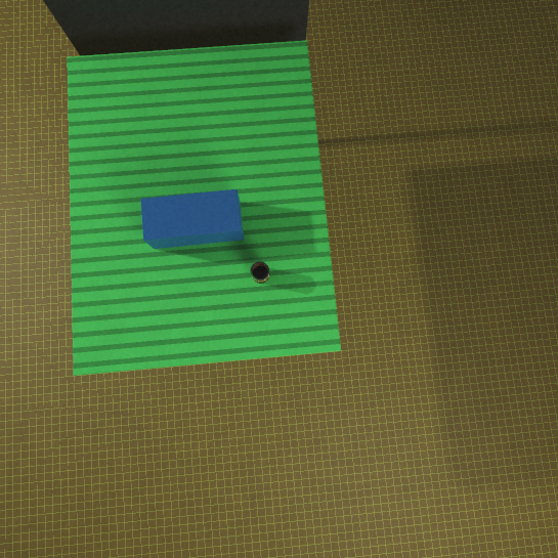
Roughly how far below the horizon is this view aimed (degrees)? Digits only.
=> 80
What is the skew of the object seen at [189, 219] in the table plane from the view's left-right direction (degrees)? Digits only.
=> 6
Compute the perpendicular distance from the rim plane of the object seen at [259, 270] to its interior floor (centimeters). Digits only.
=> 4.2
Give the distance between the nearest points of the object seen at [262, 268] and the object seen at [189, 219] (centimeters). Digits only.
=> 6.8
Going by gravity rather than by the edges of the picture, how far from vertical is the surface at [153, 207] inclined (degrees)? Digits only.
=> 90
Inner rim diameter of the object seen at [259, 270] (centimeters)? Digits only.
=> 3.3
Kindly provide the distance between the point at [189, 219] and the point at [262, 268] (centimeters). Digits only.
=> 18.6
